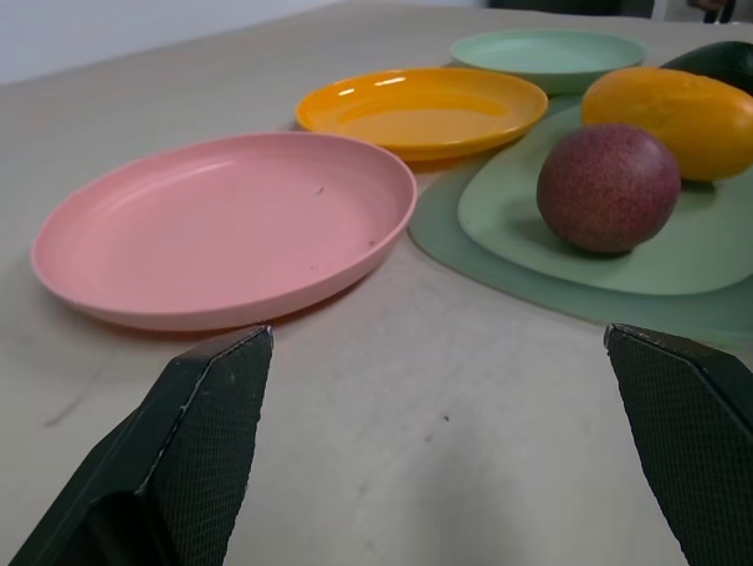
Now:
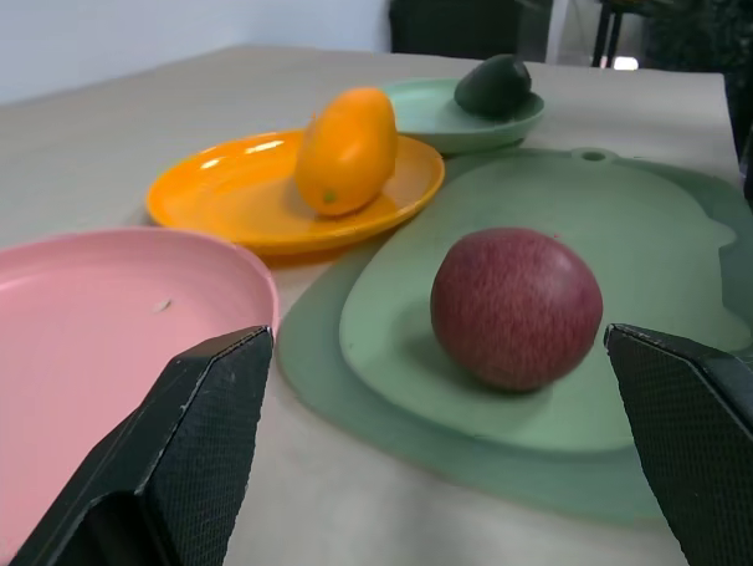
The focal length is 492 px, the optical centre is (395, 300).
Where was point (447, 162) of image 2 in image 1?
[551, 99]
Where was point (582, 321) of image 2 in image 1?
[661, 190]
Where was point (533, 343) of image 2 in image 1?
[620, 206]
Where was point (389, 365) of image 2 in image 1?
[499, 235]
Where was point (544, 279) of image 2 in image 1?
[634, 156]
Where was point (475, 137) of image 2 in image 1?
[578, 77]
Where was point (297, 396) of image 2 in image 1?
[427, 251]
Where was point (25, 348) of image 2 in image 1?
[221, 213]
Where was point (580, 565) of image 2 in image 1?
hidden
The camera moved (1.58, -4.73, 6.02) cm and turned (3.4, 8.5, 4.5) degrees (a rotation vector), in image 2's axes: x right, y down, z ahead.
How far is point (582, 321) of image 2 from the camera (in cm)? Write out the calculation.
In image 1: (661, 190)
Lens distortion: small
Corrected for the turn = (661, 190) rotated by (-3.4, -8.5, -4.5) degrees = (563, 210)
Disparity in y = 210 − 321 = -111 px
Pixels from centre = 210 − 300 = -90 px
Depth = (focal length × move down − pixels from centre × move ahead) / disparity = (492 × (-4.73) − (-90) × 6.02) / (-111) = (-2327.16 − (-541.8)) / (-111) = -1785.36 / (-111) = 16.1 cm
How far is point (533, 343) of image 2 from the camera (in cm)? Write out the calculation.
In image 1: (620, 206)
Lens distortion: small
Corrected for the turn = (620, 206) rotated by (-3.4, -8.5, -4.5) degrees = (529, 227)
Disparity in y = 227 − 343 = -116 px
Pixels from centre = 227 − 300 = -73 px
Depth = (focal length × move down − pixels from centre × move ahead) / disparity = (492 × (-4.73) − (-73) × 6.02) / (-116) = (-2327.16 − (-439.46)) / (-116) = -1887.7 / (-116) = 16.3 cm
